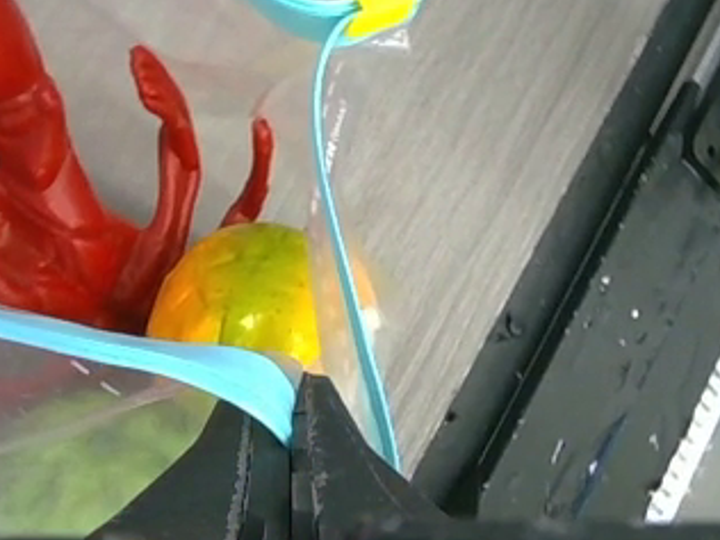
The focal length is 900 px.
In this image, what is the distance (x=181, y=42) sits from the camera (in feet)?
1.184

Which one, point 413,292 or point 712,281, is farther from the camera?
point 712,281

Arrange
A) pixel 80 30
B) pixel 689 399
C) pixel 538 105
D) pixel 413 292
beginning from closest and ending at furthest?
pixel 80 30, pixel 413 292, pixel 538 105, pixel 689 399

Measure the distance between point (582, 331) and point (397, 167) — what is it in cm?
14.2

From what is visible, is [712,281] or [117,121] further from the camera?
[712,281]

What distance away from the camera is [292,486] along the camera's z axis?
0.099 metres

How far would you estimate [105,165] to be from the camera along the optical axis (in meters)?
0.352

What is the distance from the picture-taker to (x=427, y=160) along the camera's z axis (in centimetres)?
43.0

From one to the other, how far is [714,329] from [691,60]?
0.155 meters

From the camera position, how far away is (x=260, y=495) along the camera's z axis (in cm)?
9.4

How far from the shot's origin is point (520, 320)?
0.475m

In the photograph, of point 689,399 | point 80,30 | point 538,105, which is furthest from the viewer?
point 689,399

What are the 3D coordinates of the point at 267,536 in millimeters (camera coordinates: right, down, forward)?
(-9, 26, 88)

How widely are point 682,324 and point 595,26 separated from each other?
0.173m

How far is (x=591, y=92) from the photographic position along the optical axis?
0.480 m

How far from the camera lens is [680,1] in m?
0.519

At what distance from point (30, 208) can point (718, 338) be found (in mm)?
421

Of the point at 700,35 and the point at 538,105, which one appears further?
the point at 700,35

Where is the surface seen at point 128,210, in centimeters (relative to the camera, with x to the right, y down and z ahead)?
(-9.4, -2.4, 35.6)

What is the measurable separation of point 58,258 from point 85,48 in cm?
13.1

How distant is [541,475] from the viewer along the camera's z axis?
18.41 inches

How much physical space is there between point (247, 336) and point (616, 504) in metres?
0.331

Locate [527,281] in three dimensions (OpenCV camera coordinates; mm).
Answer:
(87, 6, 477)
